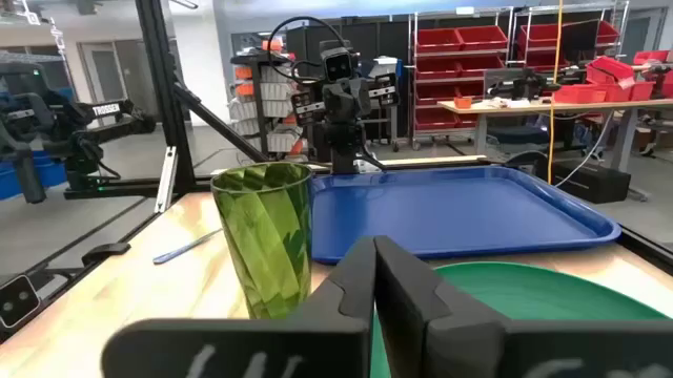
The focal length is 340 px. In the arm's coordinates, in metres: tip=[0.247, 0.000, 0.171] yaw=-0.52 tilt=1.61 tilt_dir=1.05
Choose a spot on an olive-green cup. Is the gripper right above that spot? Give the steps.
Olive-green cup: pixel (258, 200)
Where the gripper would land: below the image
Offset right in the image ≈ -0.072 m
Offset up in the image ≈ 0.140 m
Image right, in the arm's axes = (cos(yaw), sin(yaw)) = (cos(-0.52), sin(-0.52)) = (0.868, -0.497)
Image up, in the arm's axes = (-sin(yaw), cos(yaw)) = (0.497, 0.868)
Move = offset right × image right + offset up × image up = -0.072 × (0.868, -0.497) + 0.140 × (0.497, 0.868) = (0.007, 0.157) m
New position = tip + move = (0.247, 0.000) + (0.007, 0.157) = (0.254, 0.157) m
Length of the move = √(0.007² + 0.157²) = 0.157 m
Lined up (within 0.02 m)? 0.157 ≥ 0.02, so no
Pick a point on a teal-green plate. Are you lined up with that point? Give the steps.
Teal-green plate: pixel (529, 292)
Where the gripper would land: below the image
Offset right in the image ≈ 0.167 m
Offset up in the image ≈ 0.187 m
Image right, in the arm's axes = (cos(yaw), sin(yaw)) = (cos(-0.52), sin(-0.52)) = (0.868, -0.497)
Image up, in the arm's axes = (-sin(yaw), cos(yaw)) = (0.497, 0.868)
Move = offset right × image right + offset up × image up = 0.167 × (0.868, -0.497) + 0.187 × (0.497, 0.868) = (0.238, 0.079) m
New position = tip + move = (0.247, 0.000) + (0.238, 0.079) = (0.485, 0.079) m
Length of the move = √(0.238² + 0.079²) = 0.251 m
Lined up (within 0.02 m)? 0.251 ≥ 0.02, so no
